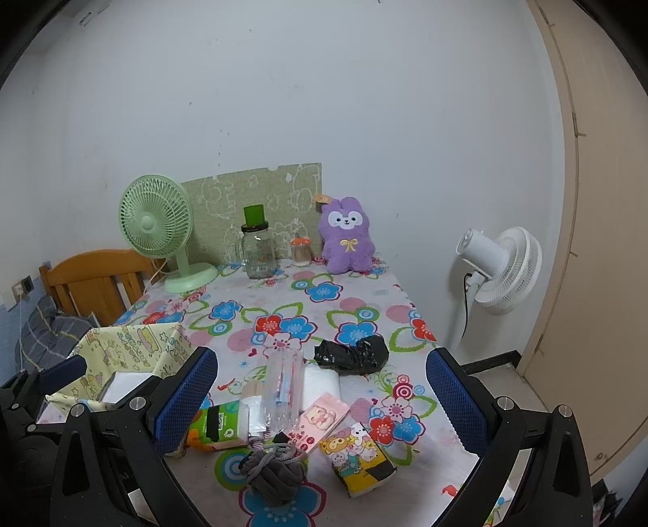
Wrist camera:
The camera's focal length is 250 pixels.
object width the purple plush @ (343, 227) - 121 mm
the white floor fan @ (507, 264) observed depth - 579 mm
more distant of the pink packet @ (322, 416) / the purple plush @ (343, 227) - The purple plush
